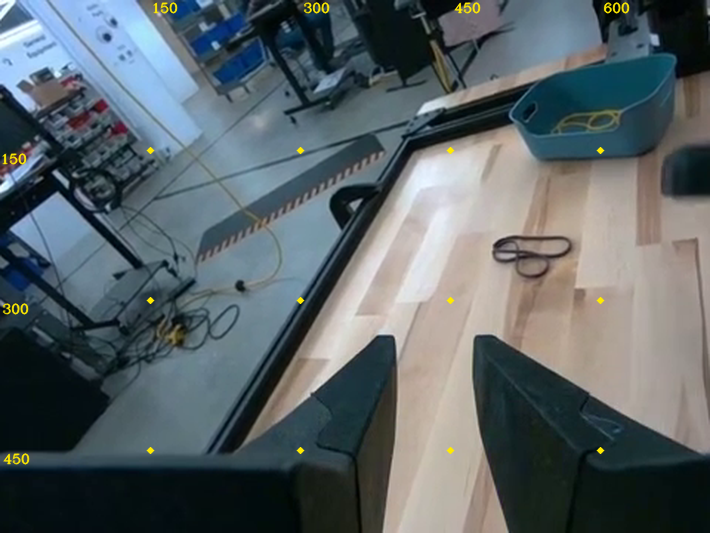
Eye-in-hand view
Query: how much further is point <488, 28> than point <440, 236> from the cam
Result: 2.96 m.
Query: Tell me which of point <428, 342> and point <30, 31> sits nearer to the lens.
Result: Point <428, 342>.
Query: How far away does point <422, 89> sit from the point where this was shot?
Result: 3.67 m.
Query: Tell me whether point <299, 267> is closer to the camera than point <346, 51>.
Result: Yes.
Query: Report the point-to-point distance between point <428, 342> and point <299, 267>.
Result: 2.15 m.
